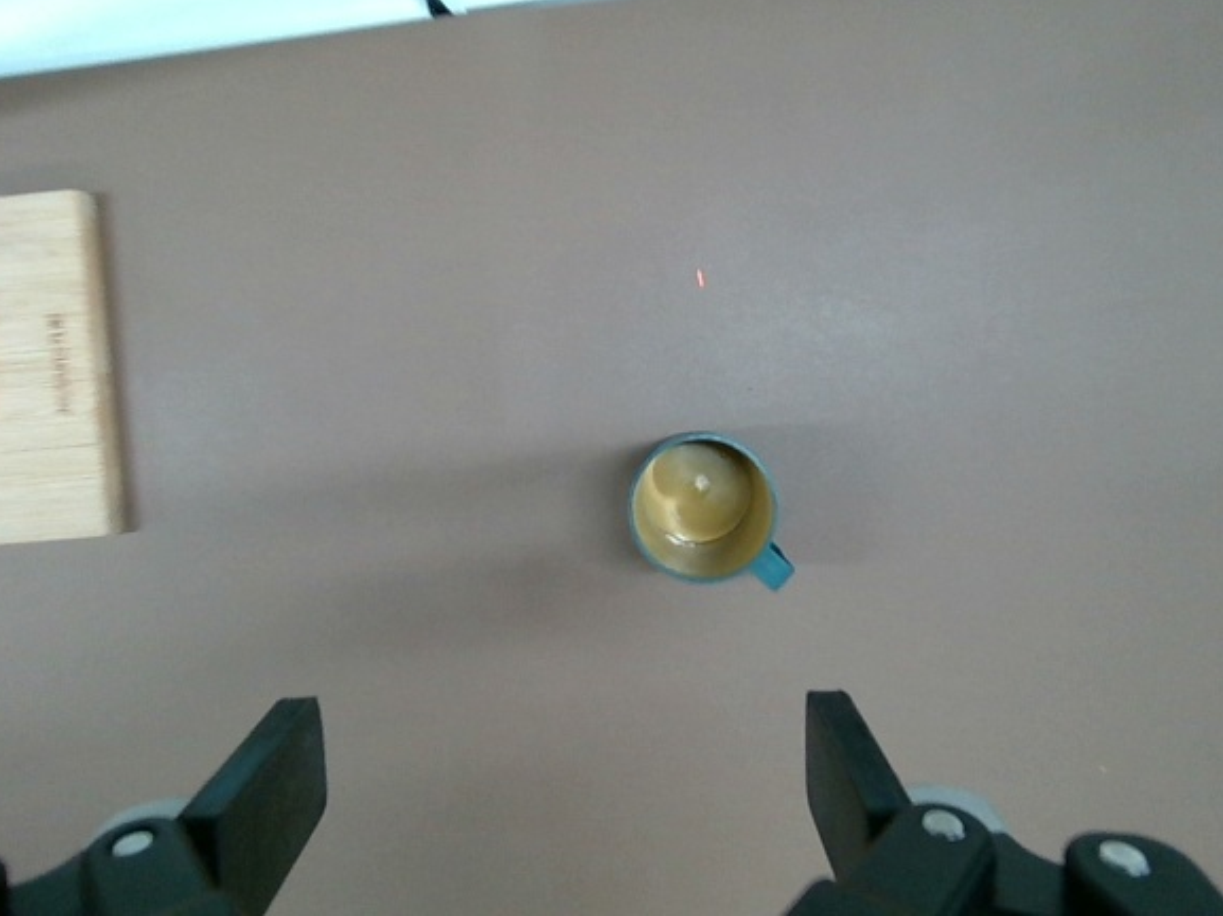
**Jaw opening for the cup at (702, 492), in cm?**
roughly 9.6 cm

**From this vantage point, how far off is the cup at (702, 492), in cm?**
roughly 53.8 cm

